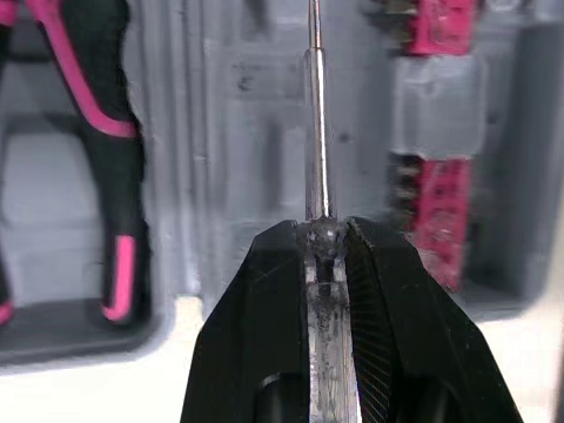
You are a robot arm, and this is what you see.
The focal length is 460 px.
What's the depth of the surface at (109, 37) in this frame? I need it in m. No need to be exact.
about 0.12 meters
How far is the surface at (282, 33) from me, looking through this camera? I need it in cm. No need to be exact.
about 13 centimeters
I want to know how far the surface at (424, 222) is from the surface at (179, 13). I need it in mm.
about 100 millimeters
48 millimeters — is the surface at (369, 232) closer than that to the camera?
no
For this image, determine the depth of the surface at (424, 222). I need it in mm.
about 155 millimeters
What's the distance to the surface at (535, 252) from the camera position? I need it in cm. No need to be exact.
about 18 centimeters
